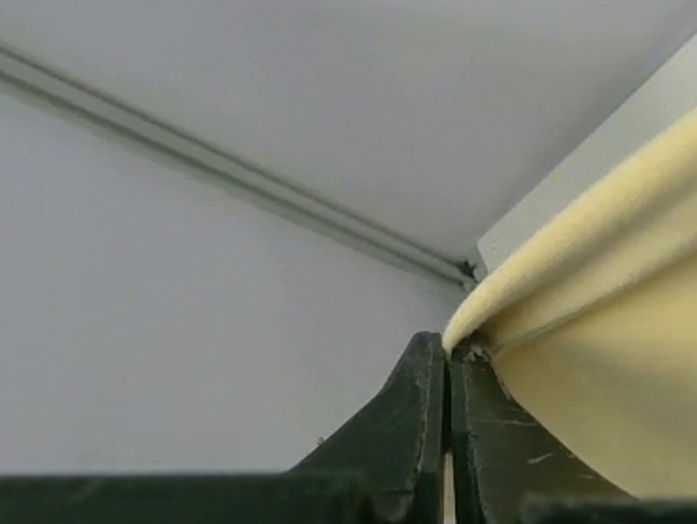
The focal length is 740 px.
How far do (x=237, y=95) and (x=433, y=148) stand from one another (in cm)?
22.5

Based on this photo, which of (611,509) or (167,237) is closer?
(611,509)

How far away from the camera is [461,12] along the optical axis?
715 millimetres

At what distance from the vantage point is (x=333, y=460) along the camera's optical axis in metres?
0.085

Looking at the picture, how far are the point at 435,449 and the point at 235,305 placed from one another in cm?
58.2

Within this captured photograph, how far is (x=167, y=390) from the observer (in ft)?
1.796

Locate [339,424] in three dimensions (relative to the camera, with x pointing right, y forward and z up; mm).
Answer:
(-7, 639, -139)

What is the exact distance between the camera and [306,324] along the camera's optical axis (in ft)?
2.321

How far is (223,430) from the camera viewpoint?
1.822ft

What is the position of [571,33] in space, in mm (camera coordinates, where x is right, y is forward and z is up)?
(234, 750, 241)

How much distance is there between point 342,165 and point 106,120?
24.4cm

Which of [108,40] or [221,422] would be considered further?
[108,40]

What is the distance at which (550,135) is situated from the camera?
0.843 metres

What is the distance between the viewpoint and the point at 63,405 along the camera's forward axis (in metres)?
0.486

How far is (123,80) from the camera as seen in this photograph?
70.5 cm

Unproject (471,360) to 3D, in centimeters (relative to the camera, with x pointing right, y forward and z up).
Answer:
(2.1, 12.2, -1.6)

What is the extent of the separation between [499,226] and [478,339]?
2.599 ft

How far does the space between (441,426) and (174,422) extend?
466 mm

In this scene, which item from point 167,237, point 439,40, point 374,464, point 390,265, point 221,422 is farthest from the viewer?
point 390,265

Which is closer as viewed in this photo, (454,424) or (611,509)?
(611,509)

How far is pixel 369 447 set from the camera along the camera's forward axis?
88 millimetres

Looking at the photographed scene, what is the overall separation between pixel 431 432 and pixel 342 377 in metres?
0.600

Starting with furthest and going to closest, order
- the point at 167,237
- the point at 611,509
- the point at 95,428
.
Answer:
the point at 167,237
the point at 95,428
the point at 611,509
